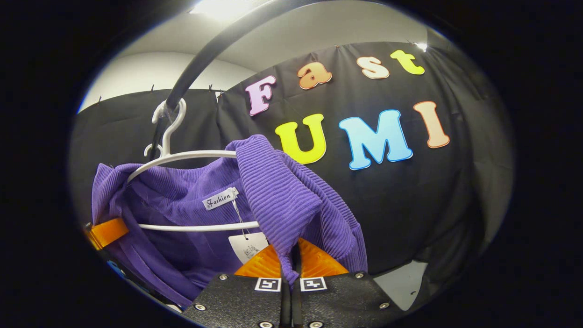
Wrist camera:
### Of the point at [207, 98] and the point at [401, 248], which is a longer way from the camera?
the point at [207, 98]

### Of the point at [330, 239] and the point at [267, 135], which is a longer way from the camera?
the point at [267, 135]

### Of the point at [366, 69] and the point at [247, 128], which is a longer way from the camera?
the point at [247, 128]

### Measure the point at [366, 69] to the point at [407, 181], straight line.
0.814 m

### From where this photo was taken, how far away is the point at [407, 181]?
0.665 m

